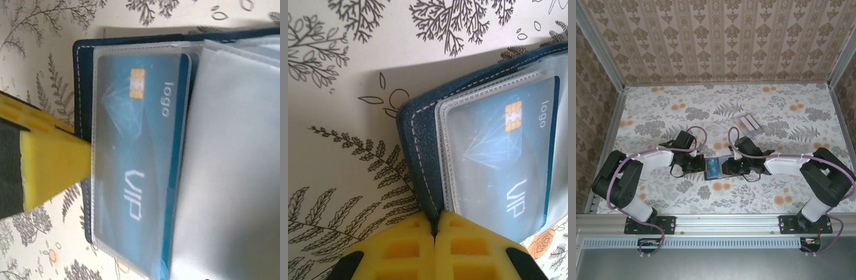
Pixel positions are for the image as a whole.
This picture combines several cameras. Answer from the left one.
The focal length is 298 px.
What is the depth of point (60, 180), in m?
0.134
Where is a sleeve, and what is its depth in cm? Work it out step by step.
Pixel: (137, 160)
Edges: (121, 260), (145, 45)
Apparent span = sqrt((145 - 121)**2 + (260 - 45)**2) = 216 px
True span ~ 9.2 cm
Depth = focal length * true span / apparent span = 298 * 9.2 / 216 = 12.7 cm
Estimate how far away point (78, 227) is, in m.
0.181
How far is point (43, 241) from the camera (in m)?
0.217
